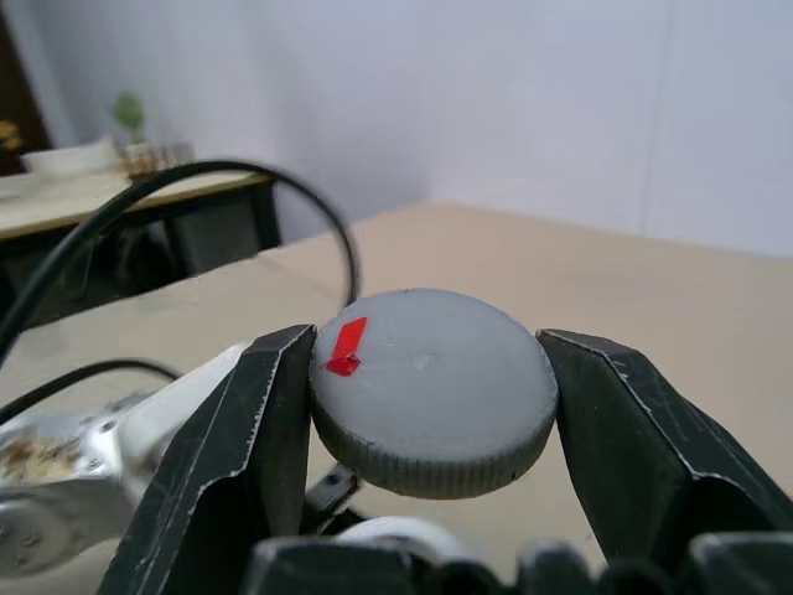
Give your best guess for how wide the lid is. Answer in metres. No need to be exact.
The span of the lid from edge to edge is 0.04 meters.
